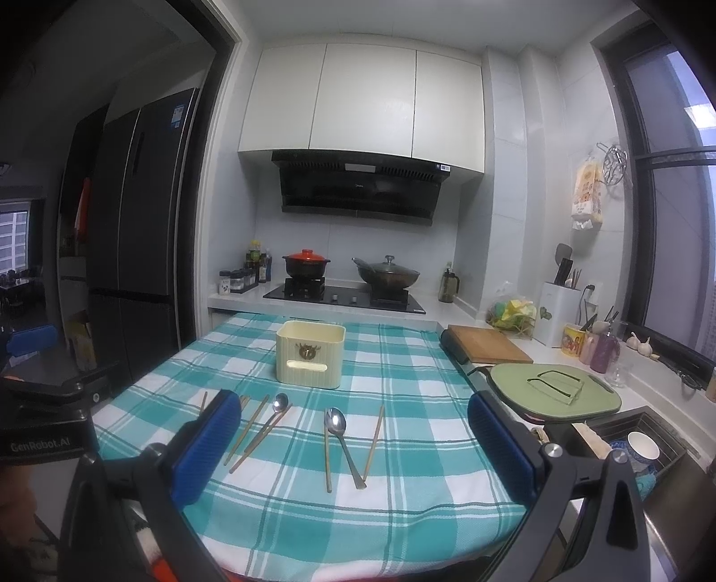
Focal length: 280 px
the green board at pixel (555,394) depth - 49.6 centimetres.
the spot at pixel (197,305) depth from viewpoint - 107.8 centimetres.
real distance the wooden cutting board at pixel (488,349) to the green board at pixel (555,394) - 28.8 centimetres.
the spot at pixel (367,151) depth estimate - 114.8 centimetres.
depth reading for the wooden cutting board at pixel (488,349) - 76.8 centimetres.
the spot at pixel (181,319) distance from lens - 109.4 centimetres.
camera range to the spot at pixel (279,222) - 160.8 centimetres.
